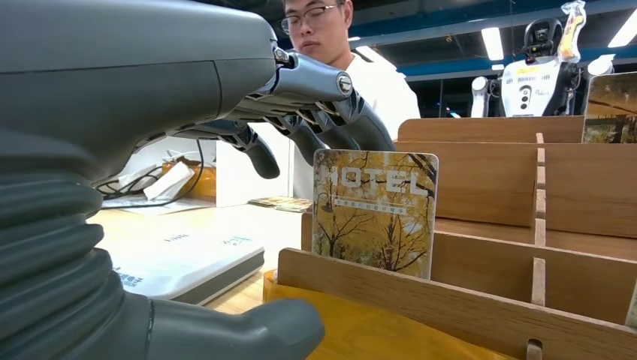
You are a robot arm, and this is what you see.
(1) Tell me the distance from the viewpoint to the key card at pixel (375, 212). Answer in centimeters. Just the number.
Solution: 12.4
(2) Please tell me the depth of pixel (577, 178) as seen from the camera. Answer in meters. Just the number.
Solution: 0.173
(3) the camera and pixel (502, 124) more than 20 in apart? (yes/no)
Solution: No.
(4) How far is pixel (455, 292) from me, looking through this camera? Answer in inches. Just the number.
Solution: 3.9
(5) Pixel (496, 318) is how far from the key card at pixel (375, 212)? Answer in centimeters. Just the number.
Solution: 5.1
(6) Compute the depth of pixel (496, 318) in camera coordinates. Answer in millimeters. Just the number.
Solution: 94
